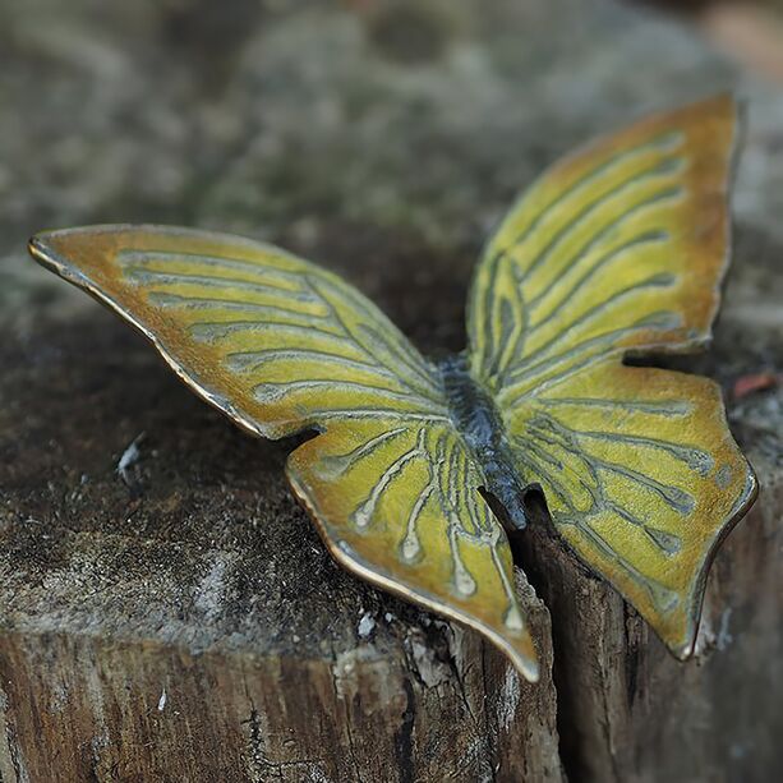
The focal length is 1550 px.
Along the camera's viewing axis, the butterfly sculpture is 20.0cm out.
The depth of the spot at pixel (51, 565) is 18.6cm.
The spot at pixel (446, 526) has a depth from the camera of 17.7cm.
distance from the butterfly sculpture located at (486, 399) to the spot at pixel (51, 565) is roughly 5.8cm
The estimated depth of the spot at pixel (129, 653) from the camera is 17.7cm.
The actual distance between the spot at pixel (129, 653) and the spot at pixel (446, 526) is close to 3.9cm.
